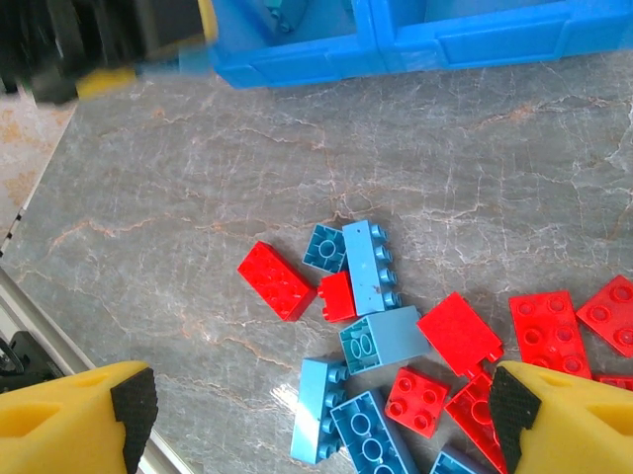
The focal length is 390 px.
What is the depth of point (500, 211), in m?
0.26
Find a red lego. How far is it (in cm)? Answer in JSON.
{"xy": [280, 285], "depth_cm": 30.1}
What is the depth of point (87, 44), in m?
0.17
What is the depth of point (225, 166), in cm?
38.1
